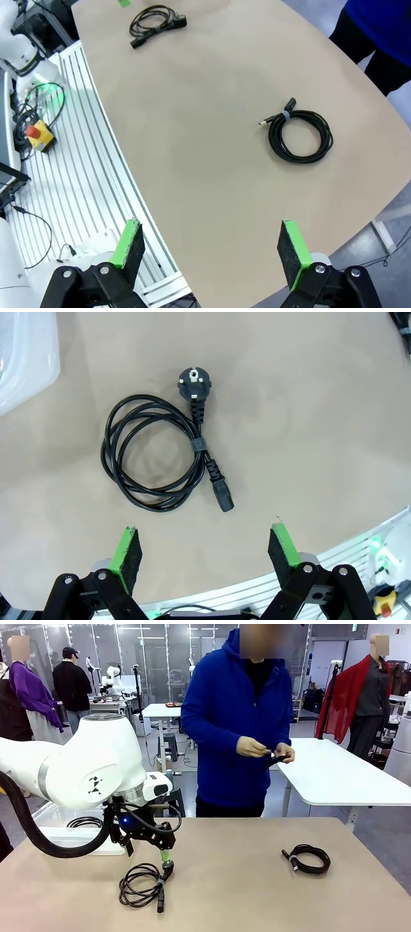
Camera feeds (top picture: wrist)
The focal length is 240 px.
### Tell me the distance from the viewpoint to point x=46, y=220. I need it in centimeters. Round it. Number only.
63

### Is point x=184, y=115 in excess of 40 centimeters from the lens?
yes

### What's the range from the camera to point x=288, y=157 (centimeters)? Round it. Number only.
44

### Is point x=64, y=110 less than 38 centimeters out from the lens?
no

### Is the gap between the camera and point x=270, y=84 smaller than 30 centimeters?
no

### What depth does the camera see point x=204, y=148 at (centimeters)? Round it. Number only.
48

